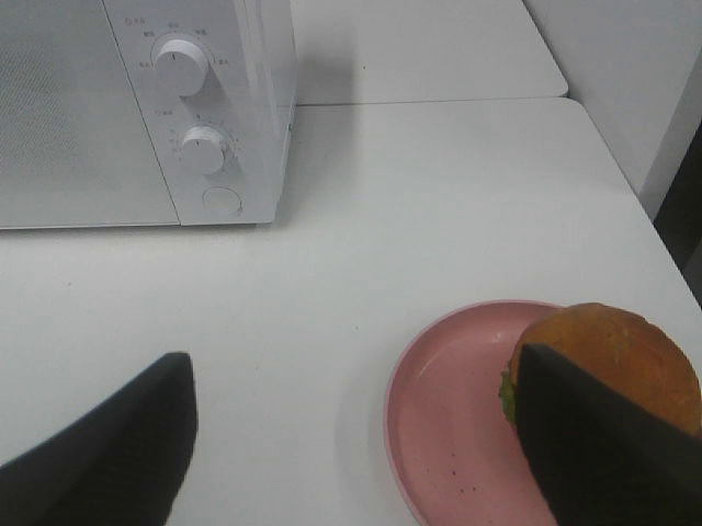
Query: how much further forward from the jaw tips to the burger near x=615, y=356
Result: 149 mm
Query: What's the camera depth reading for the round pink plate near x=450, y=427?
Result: 381 mm
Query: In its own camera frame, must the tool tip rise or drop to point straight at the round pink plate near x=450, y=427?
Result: down
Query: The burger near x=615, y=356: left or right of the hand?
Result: right
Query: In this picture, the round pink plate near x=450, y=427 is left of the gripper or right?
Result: right
